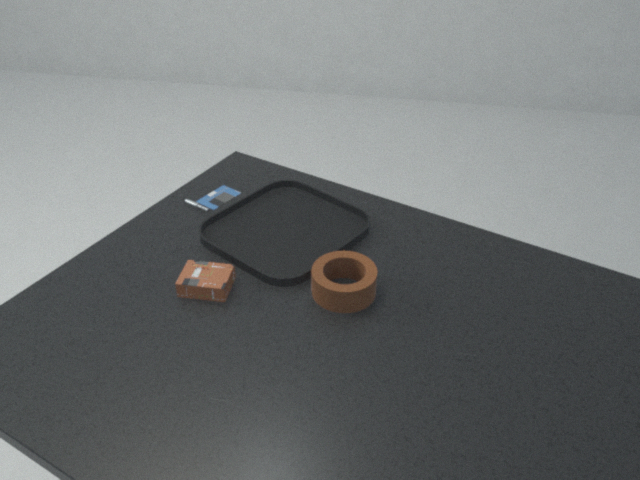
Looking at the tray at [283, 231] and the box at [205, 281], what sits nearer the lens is the box.
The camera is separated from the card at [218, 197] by 138.6 cm.
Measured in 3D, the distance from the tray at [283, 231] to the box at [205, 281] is 23.2 cm.
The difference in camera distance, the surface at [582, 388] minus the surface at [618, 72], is -275.0 cm.
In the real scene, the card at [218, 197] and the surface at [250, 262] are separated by 25.1 cm, point to point.
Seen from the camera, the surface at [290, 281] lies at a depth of 113.8 cm.
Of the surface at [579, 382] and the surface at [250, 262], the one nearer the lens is the surface at [579, 382].
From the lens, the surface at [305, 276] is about 115.0 cm away.
